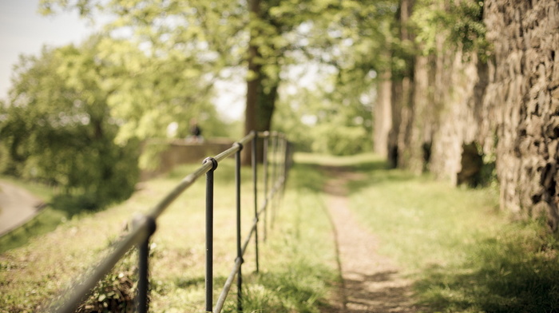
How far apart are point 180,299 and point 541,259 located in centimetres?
373

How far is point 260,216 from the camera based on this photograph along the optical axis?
696cm

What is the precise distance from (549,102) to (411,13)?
961cm

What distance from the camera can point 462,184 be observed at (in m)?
8.34

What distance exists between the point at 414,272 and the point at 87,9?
10.2 m

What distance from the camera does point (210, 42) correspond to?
440 inches

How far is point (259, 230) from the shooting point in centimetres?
574

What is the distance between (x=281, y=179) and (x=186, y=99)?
7.17 meters

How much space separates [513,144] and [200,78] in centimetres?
1076

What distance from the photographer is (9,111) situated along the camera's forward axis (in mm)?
22766

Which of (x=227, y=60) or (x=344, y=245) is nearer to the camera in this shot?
(x=344, y=245)

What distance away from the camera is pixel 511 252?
4.08 m

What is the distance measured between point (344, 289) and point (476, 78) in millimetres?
6081

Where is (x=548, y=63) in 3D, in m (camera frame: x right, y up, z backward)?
(3.36, 1.16, -4.44)

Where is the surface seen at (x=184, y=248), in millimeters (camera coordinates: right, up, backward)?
(-1365, -1331, -5121)

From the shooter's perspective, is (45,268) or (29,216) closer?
(45,268)

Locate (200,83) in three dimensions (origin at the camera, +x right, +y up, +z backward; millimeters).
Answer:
(-3019, 2805, -13625)

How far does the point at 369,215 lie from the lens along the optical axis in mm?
7387

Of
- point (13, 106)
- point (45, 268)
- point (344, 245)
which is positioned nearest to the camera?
point (45, 268)

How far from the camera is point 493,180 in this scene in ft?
22.4

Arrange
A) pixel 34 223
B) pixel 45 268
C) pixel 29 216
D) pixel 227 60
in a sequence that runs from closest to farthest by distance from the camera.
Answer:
pixel 45 268
pixel 227 60
pixel 34 223
pixel 29 216

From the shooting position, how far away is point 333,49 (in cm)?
1167

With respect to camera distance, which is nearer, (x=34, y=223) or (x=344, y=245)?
(x=344, y=245)
